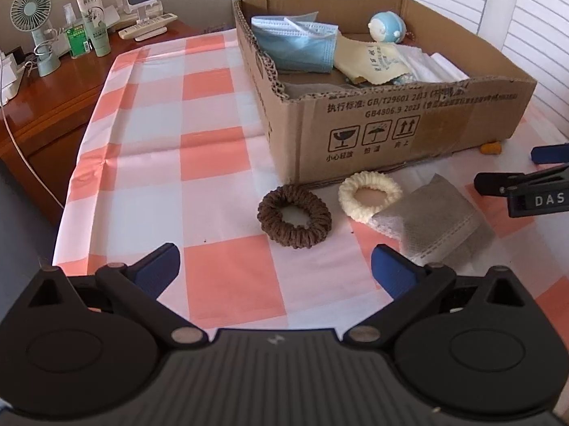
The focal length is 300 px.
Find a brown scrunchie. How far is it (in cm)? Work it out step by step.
Position in the image: (287, 235)
Edges: (263, 198), (325, 237)
Size in pixels = sqrt((325 - 263)**2 + (237 - 198)**2) = 73 px
Real size ~ 4.7 cm
Depth = focal length * real size / size in pixels = 300 * 4.7 / 73 = 19.3 cm
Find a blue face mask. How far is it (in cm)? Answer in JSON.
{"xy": [300, 43], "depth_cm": 26.5}
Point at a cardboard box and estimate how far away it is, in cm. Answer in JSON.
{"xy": [323, 138], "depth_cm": 18.0}
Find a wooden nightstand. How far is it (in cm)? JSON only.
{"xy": [48, 114], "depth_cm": 40.3}
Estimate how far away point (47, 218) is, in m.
0.499
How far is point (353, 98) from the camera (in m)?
0.162
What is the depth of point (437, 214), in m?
0.169
